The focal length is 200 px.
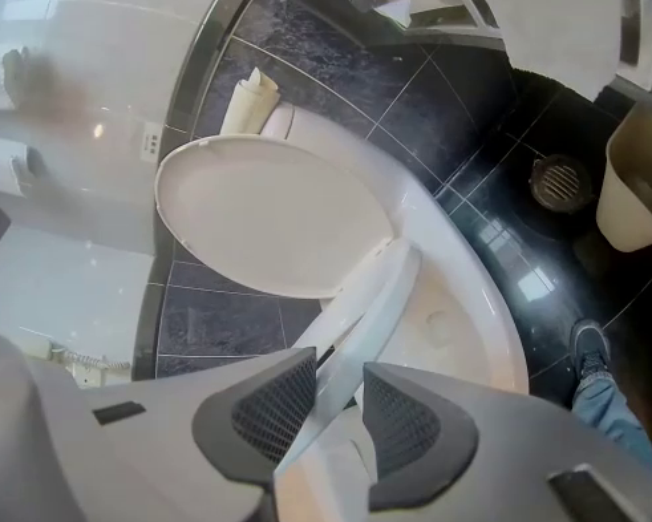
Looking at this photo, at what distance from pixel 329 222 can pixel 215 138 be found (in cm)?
23.9

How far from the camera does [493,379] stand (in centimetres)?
20.6

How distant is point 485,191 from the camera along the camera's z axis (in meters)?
0.562

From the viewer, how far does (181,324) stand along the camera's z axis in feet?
1.763

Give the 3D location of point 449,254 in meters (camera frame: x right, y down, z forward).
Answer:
(0.211, -0.011, 0.308)

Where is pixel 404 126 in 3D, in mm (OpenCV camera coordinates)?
(220, -385, 484)

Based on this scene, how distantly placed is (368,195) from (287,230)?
0.552ft

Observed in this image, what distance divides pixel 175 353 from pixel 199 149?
1.781ft

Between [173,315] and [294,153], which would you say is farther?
[173,315]

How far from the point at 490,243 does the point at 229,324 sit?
91.4 cm

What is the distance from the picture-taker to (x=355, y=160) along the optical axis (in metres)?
0.360

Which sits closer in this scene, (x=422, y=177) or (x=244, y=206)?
(x=244, y=206)

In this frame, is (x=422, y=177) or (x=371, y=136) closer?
(x=371, y=136)

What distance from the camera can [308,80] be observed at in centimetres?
35.6

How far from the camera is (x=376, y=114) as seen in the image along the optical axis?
1.464 ft

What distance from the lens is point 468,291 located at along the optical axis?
0.269 metres

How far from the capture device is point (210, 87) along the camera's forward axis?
0.315m
